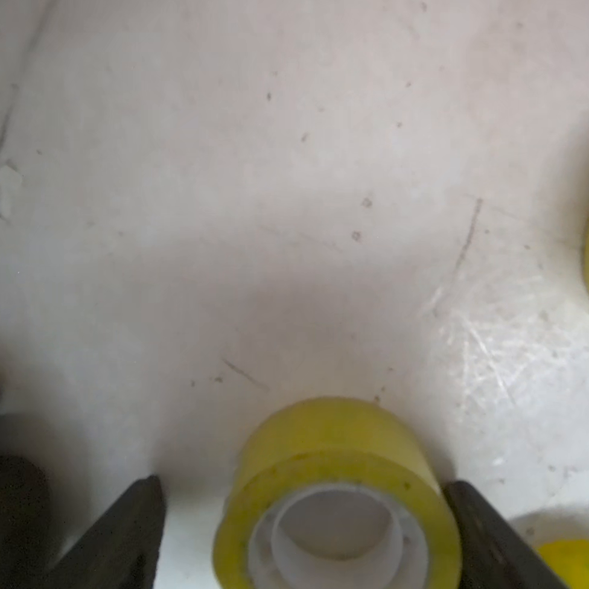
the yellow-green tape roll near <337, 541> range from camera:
3.8 inches
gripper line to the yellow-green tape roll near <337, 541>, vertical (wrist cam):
down 0.4 inches
